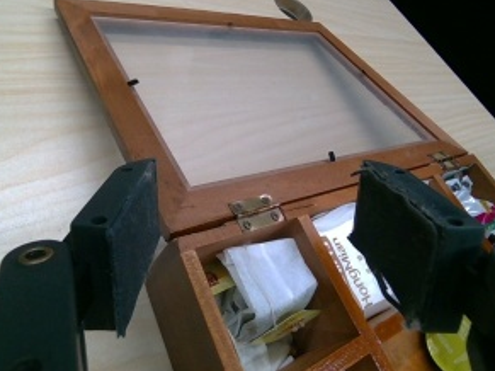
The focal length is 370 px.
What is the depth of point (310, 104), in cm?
32.3
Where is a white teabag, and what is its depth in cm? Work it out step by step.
Pixel: (269, 271)
Edges: (262, 243), (277, 322)
Size in pixels = sqrt((277 - 262)**2 + (322 - 243)**2) = 80 px
Real size ~ 3.4 cm
Depth = focal length * real size / size in pixels = 370 * 3.4 / 80 = 15.7 cm
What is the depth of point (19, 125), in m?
0.197
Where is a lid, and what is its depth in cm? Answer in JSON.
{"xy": [242, 96], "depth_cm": 29.0}
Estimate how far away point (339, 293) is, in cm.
15.8
